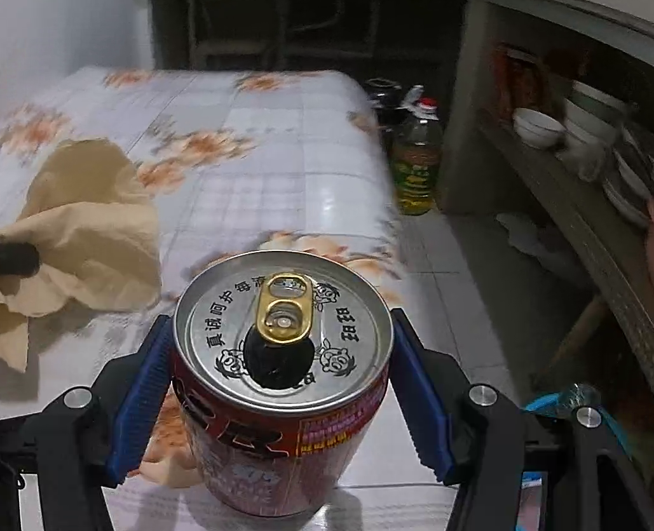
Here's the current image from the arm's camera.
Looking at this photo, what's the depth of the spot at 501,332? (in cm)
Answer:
88.0 cm
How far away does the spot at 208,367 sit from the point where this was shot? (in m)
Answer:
0.093 m
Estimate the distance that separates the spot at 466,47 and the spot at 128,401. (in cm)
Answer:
115.9 cm
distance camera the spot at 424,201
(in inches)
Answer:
46.8 in
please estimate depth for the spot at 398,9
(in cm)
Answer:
123.0 cm
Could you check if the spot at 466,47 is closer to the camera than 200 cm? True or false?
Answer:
True
